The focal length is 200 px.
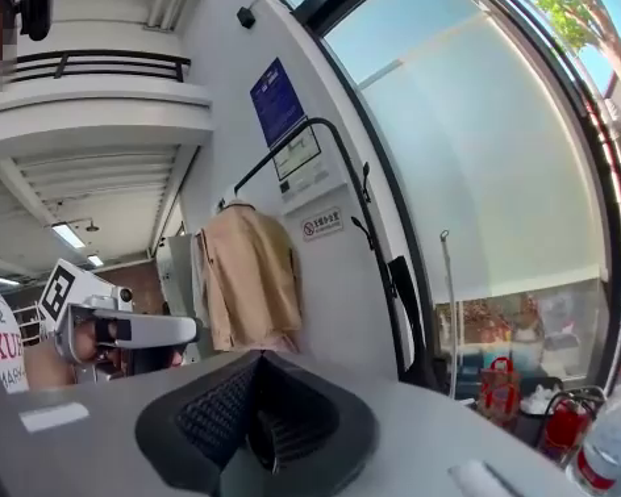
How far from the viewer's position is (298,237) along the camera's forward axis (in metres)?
1.122

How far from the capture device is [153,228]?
3.661 metres

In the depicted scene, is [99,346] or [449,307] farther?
[449,307]

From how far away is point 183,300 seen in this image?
1.482 metres

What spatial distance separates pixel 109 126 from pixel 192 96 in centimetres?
76.9

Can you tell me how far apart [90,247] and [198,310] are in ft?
15.153

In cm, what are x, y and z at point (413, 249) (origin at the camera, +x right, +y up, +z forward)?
(50.5, -0.1, 95.1)

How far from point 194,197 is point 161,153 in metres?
0.676

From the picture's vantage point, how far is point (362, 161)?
2.591 feet

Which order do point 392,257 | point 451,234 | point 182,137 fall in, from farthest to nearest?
point 182,137
point 451,234
point 392,257

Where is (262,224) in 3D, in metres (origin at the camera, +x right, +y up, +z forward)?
(-0.263, 0.137, 1.073)

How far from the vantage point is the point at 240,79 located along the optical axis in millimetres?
1128

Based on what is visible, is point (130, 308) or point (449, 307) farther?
point (449, 307)

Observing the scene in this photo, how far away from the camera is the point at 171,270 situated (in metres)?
1.537

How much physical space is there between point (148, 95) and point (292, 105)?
131.4cm

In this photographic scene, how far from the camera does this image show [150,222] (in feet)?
10.923

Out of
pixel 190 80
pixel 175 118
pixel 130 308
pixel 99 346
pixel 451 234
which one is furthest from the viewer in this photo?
pixel 190 80

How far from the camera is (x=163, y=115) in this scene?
1195mm

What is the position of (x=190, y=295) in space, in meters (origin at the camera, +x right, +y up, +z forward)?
(-1.062, -0.422, 1.533)

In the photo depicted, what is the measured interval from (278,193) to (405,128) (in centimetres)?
78.0

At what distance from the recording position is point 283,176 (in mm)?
1048

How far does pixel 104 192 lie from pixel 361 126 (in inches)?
122.27

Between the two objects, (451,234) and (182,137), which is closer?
(451,234)
